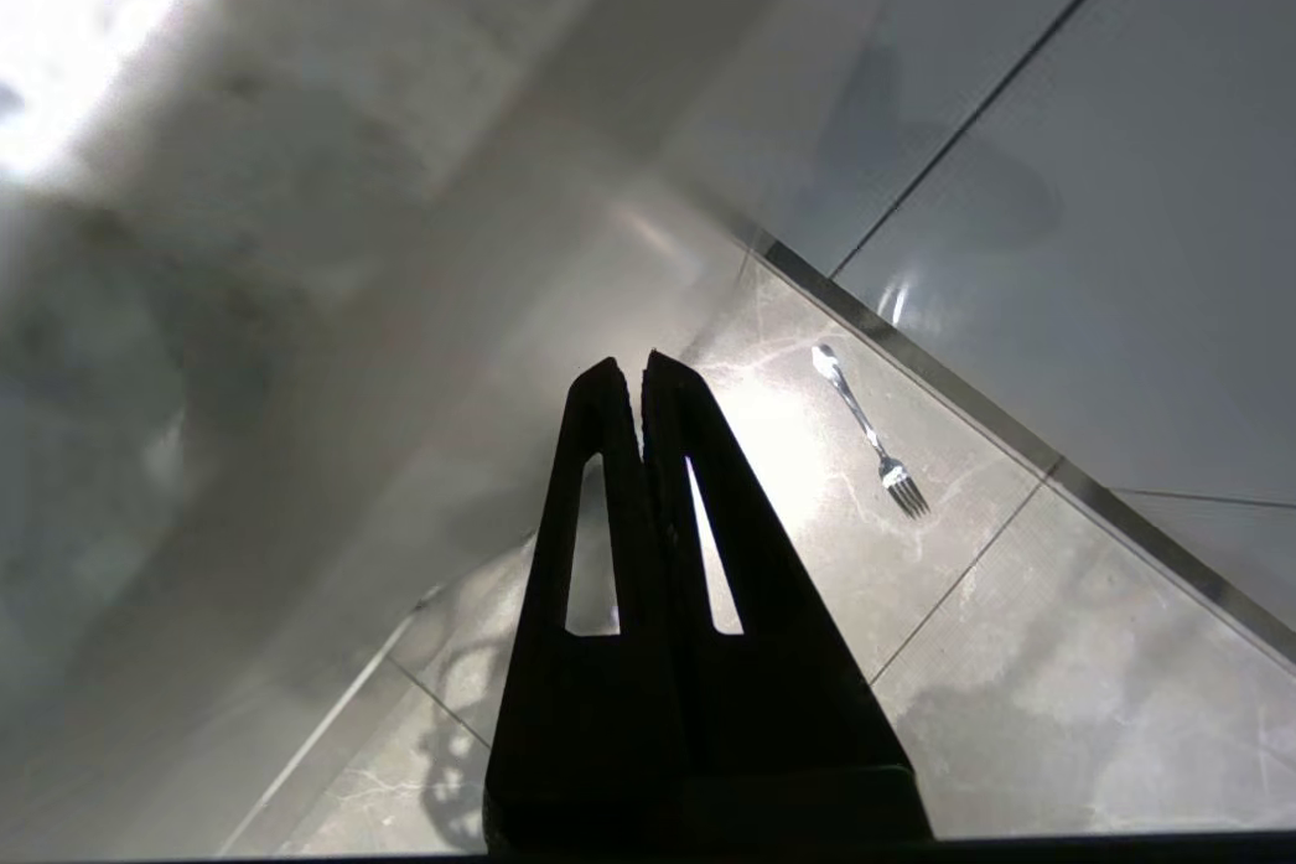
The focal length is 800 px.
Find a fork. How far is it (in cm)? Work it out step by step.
Pixel: (891, 469)
Endpoints: (814, 346), (918, 516)
Size in pixels = sqrt((918 - 814)**2 + (516 - 346)**2) = 199 px
Real size ~ 22.0 cm
Depth = focal length * real size / size in pixels = 800 * 22.0 / 199 = 88.4 cm
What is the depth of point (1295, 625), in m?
0.697
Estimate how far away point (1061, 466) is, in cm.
85.8
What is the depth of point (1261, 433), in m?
0.478
